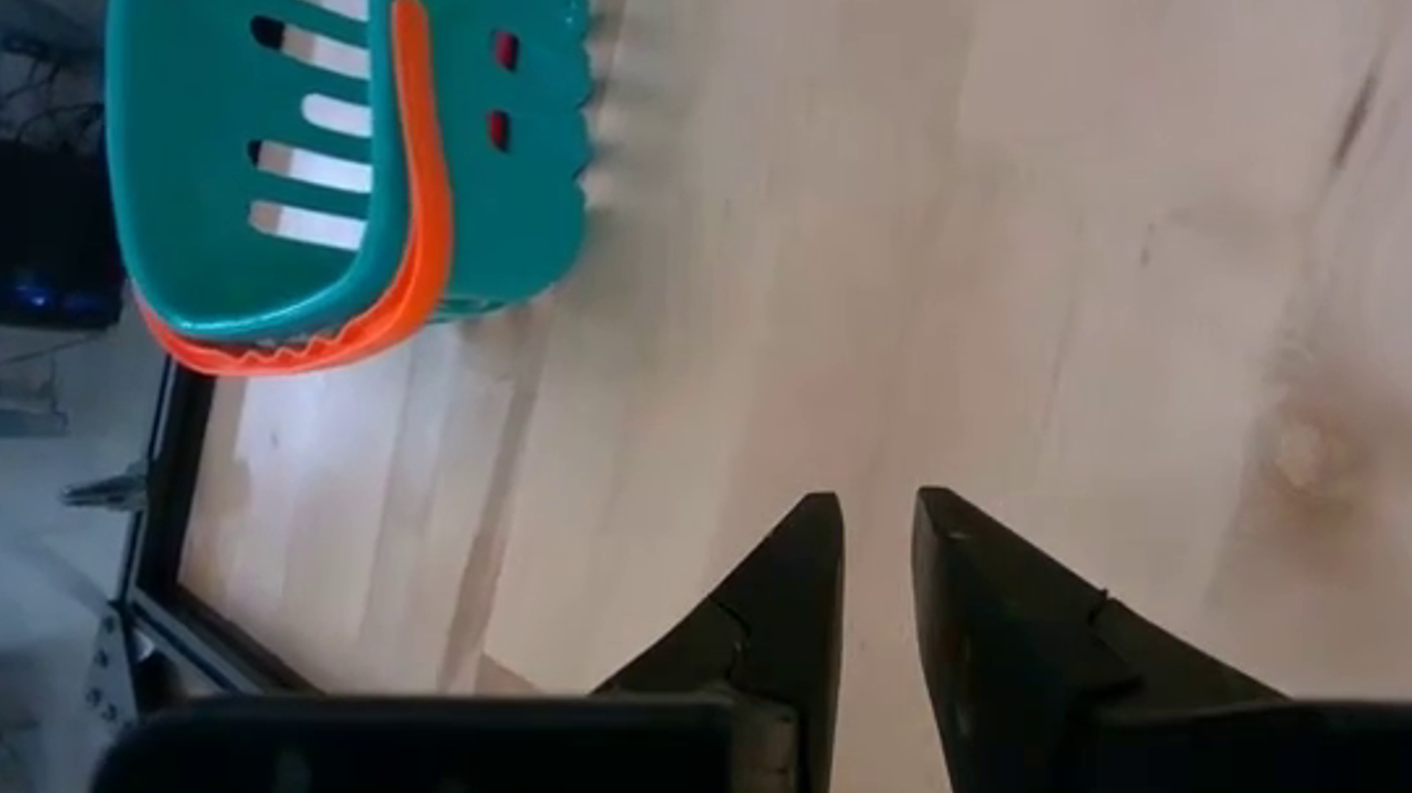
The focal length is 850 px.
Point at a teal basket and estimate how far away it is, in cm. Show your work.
Location: (212, 89)
Edge pixels: (108, 126), (585, 126)
Apparent size = 585 − 108 = 477 px
Actual size ≈ 17.0 cm
Depth = focal length × actual size ÷ apparent size = 850 × 17.0 ÷ 477 = 30.3 cm
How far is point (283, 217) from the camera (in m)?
0.346
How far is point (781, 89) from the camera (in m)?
0.276
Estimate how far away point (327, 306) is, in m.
0.243
